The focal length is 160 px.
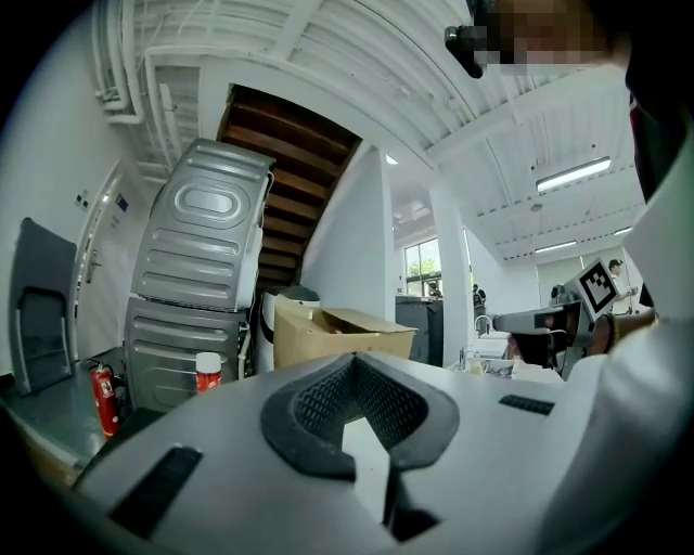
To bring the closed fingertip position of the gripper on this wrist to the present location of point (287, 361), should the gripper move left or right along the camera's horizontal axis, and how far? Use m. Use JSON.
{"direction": "left", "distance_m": 0.256}

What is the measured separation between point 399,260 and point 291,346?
6920 mm

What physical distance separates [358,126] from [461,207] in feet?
6.910

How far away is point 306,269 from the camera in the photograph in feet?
7.832

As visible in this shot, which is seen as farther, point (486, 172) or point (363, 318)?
point (486, 172)

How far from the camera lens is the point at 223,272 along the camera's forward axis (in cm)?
58.7

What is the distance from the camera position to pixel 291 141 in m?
1.243

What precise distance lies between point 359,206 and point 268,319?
1.282 metres

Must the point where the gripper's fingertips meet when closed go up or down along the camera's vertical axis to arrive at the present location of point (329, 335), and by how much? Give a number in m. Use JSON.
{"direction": "down", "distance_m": 0.149}

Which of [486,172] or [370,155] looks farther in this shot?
[486,172]

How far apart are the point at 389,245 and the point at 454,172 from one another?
1.737 metres

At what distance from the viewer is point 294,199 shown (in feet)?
5.573

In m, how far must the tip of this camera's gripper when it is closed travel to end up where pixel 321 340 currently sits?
0.446

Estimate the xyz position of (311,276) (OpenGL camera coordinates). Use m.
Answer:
(-0.490, -0.023, -2.132)

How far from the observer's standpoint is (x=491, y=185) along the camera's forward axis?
178.8cm

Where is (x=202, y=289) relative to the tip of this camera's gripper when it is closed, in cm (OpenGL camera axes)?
(-59.5, -0.6, -41.6)

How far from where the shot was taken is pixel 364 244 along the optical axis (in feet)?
4.225

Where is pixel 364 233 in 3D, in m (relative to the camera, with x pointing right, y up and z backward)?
(0.132, 0.342, -1.312)

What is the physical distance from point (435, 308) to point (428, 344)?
1.439ft

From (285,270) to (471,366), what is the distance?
246.1cm

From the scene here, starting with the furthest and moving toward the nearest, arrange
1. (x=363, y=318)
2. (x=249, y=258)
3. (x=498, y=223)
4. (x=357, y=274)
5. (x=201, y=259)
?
(x=498, y=223) > (x=357, y=274) > (x=363, y=318) > (x=249, y=258) > (x=201, y=259)

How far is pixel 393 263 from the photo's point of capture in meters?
1.117

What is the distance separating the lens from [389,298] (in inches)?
40.98

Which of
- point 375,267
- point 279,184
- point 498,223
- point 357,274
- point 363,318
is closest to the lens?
point 363,318

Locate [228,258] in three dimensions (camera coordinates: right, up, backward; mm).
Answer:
(-512, 71, -603)

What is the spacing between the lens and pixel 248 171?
0.676m

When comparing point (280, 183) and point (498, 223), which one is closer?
point (280, 183)
